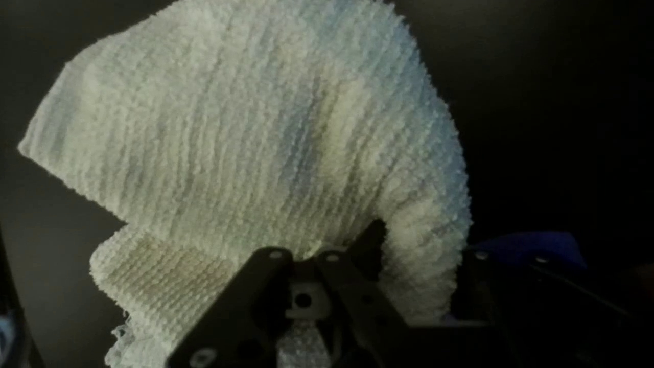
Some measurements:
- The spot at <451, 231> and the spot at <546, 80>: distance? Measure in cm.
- approximately 6.4 centimetres
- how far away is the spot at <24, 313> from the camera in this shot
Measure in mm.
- approximately 263 millimetres
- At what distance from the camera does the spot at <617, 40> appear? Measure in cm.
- approximately 12.6 centimetres
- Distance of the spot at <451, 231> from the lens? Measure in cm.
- approximately 12.8 centimetres
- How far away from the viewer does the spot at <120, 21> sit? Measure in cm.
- approximately 18.0 centimetres
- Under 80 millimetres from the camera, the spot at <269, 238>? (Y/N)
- N
